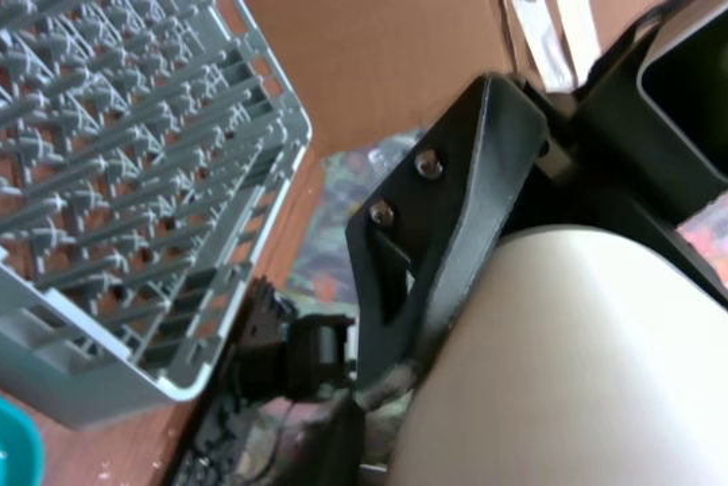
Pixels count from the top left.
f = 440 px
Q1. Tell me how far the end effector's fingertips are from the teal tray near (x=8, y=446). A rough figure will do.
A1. 35 cm

